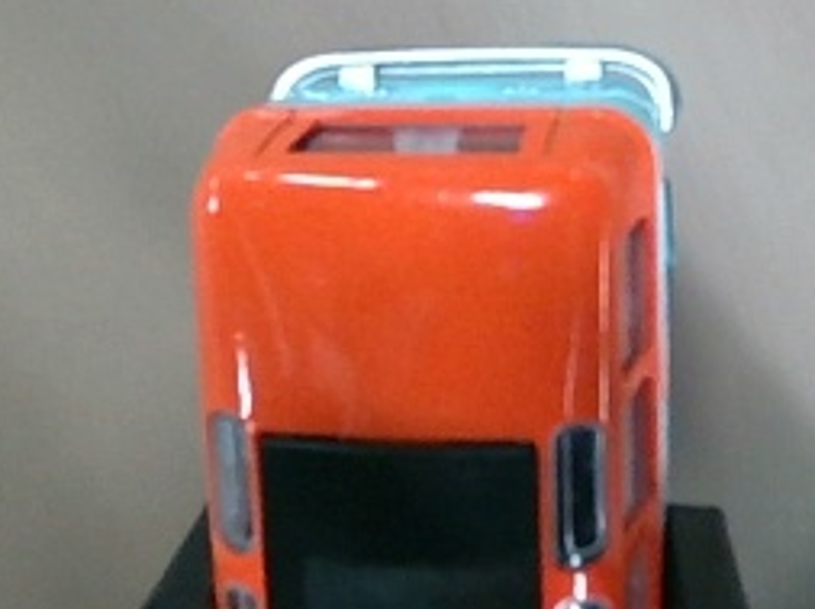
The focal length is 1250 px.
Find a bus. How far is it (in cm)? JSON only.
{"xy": [436, 227], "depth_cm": 11.7}
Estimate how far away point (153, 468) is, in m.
0.311
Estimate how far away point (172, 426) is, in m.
0.311
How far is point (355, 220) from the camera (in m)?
0.117
